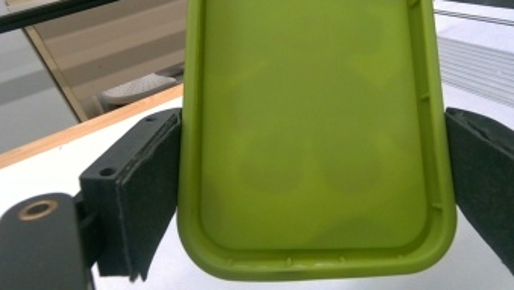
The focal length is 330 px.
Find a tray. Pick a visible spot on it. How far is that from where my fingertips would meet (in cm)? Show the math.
Where the fingertips would meet: at (305, 129), depth ≈ 11.4 cm
Tray: at (316, 193), depth ≈ 8.9 cm
Forward = object depth - fingertip depth = 8.9 - 11.4 = -2.5 cm
Right of the fingertips ≈ 0.1 cm
Down from the fingertips ≈ 1.6 cm
Total distance = sqrt(forward^2 + right^2 + down^2) = sqrt((-2.5)^2 + 0.1^2 + 1.6^2) = 3.0 cm
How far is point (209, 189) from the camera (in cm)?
8.8
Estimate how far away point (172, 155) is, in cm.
8.0
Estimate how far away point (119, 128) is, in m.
0.397
